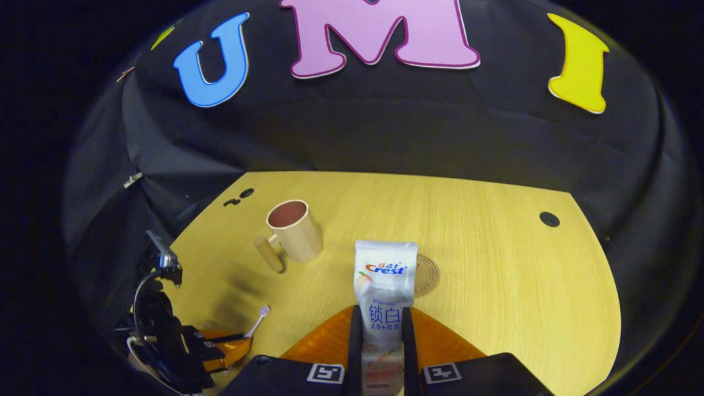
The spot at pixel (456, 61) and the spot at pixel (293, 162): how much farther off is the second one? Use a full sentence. The extra depth of the spot at pixel (293, 162) over the spot at pixel (456, 61) is 35.4cm.
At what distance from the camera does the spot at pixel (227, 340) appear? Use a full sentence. The camera is separated from the spot at pixel (227, 340) by 21.0cm.
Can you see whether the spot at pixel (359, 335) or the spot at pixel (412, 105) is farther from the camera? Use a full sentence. Between the spot at pixel (359, 335) and the spot at pixel (412, 105), the one lying at greater depth is the spot at pixel (412, 105).
